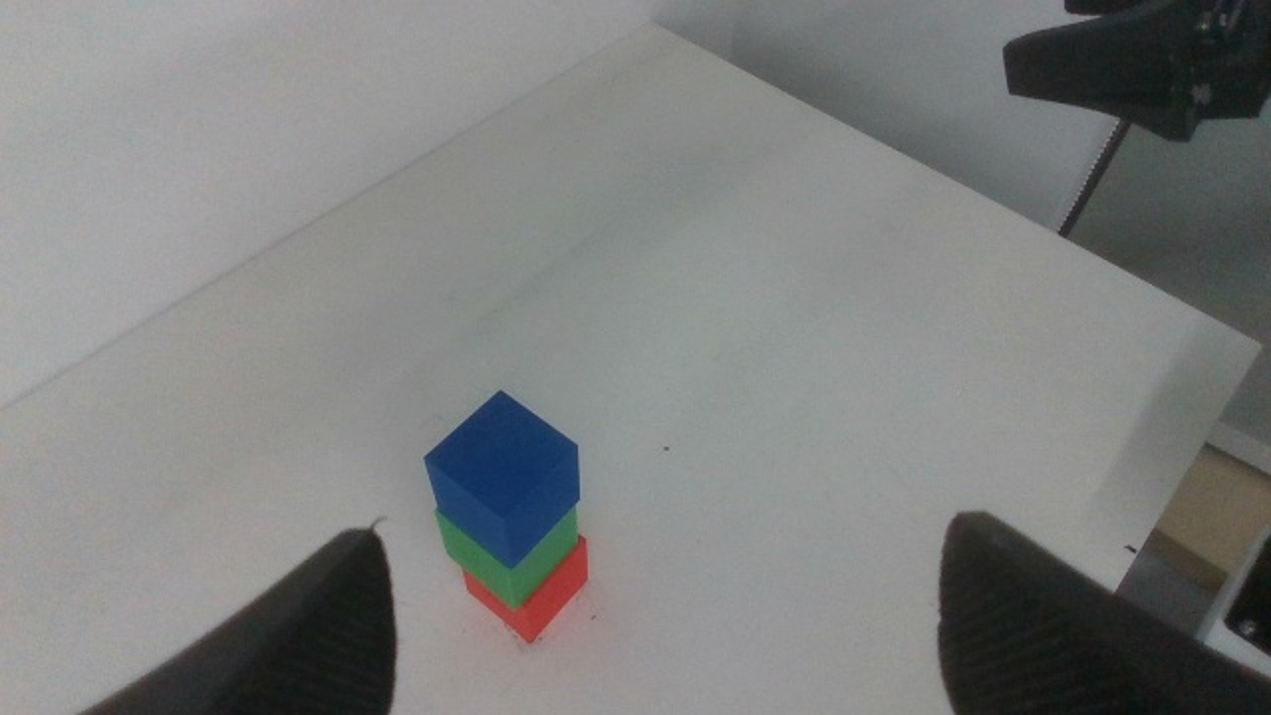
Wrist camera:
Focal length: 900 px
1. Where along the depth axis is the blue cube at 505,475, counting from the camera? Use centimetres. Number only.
41.2
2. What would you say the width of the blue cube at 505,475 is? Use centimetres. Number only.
6.7
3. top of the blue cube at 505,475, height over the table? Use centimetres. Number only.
14.5
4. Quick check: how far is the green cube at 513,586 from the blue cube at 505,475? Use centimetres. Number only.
7.1
